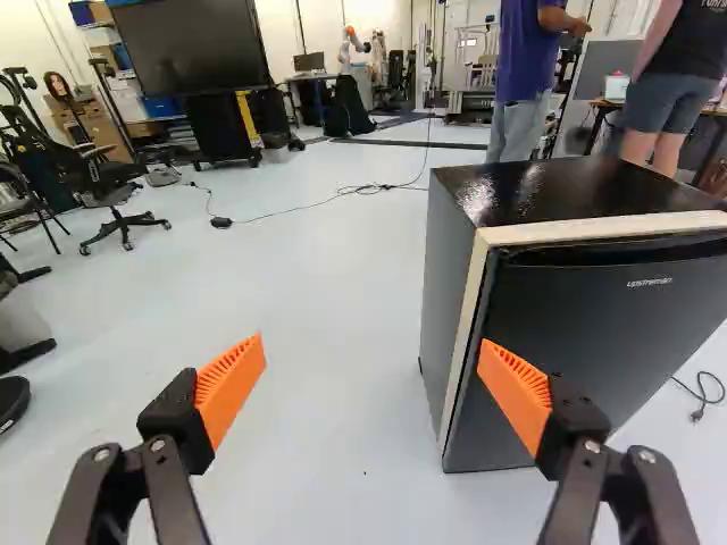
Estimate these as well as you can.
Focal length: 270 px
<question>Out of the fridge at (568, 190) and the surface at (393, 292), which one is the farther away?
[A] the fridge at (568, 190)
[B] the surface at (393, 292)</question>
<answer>[B] the surface at (393, 292)</answer>
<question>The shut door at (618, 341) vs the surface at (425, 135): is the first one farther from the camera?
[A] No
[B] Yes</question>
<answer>[A] No</answer>
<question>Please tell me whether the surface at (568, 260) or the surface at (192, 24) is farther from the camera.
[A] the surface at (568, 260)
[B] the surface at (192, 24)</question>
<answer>[B] the surface at (192, 24)</answer>
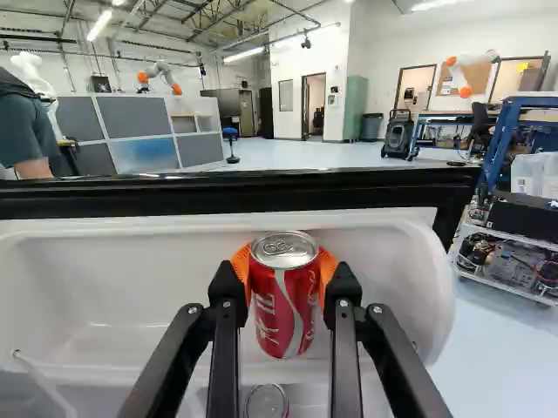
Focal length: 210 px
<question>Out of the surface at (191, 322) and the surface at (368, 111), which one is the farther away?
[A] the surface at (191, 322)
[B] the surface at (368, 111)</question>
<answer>[B] the surface at (368, 111)</answer>
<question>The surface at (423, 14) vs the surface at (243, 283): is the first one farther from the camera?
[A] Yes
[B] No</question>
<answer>[A] Yes</answer>
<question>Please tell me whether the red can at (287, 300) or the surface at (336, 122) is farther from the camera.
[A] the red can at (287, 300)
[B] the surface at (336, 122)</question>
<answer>[B] the surface at (336, 122)</answer>
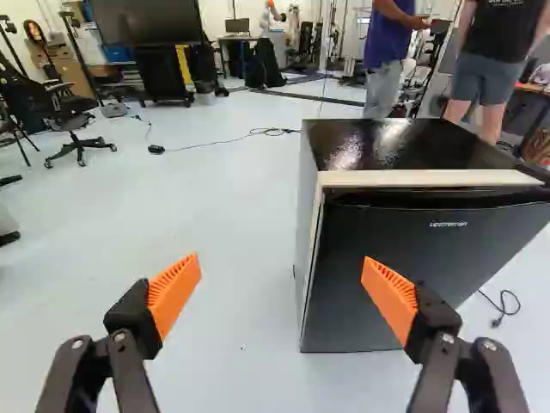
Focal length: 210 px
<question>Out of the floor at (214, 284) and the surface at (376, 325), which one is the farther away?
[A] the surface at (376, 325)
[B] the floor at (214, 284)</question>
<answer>[B] the floor at (214, 284)</answer>
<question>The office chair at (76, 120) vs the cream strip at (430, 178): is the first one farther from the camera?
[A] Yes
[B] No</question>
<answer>[A] Yes</answer>
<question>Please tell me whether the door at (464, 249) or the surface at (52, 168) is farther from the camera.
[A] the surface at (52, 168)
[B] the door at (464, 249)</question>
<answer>[A] the surface at (52, 168)</answer>
